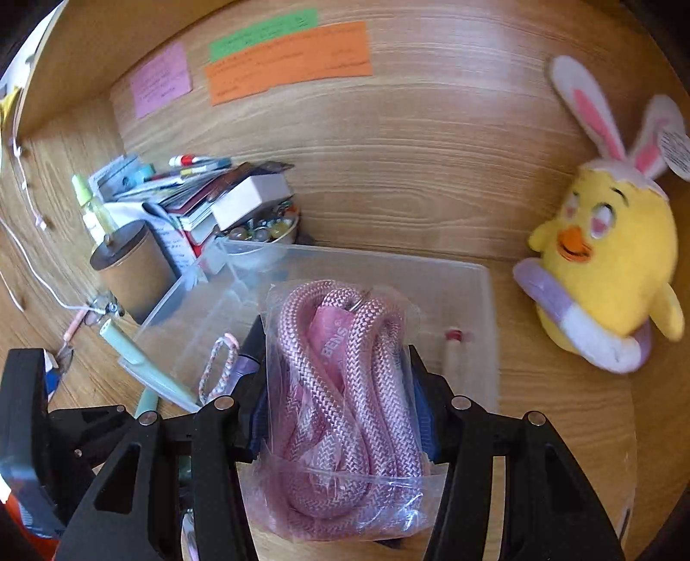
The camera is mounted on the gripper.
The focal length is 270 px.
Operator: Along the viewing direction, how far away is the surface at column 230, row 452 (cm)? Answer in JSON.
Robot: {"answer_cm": 6.0}
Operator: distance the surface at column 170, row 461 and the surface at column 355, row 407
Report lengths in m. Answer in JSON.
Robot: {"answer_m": 0.067}
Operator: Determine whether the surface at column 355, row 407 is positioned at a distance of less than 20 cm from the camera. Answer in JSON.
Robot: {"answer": true}
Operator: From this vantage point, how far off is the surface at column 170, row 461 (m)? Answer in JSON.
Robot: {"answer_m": 0.057}
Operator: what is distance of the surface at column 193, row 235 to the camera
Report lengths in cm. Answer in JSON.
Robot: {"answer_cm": 28.7}
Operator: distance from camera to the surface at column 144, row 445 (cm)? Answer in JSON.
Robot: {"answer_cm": 5.1}
